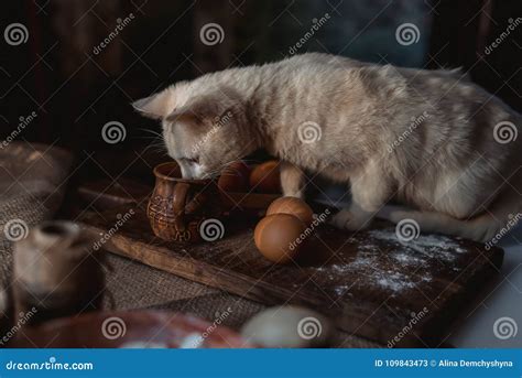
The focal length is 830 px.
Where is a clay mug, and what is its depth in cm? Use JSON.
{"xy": [183, 206], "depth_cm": 87.1}
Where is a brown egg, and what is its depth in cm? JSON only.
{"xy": [280, 237], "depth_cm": 83.8}
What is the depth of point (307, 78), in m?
0.924
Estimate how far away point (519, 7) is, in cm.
101.8
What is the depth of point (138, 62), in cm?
116.1
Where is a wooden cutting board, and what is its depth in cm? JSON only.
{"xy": [327, 274], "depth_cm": 84.6}
